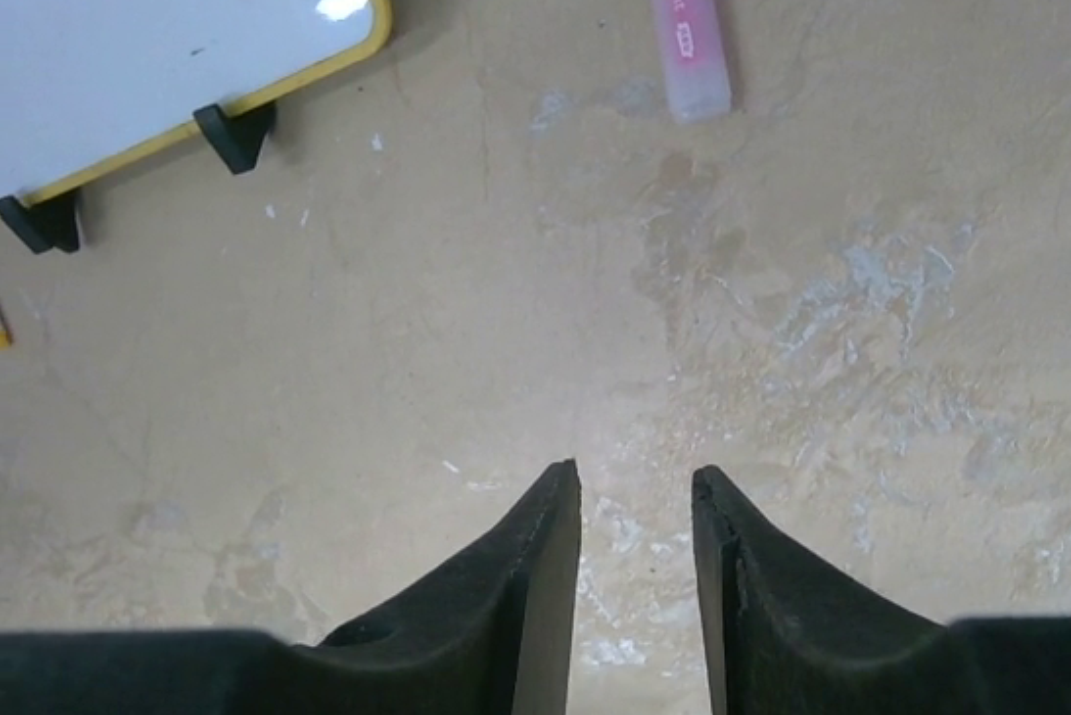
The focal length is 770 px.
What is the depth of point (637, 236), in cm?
30.9
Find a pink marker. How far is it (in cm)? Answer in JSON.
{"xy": [694, 65], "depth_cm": 28.1}
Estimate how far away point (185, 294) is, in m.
0.403
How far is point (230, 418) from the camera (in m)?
0.400
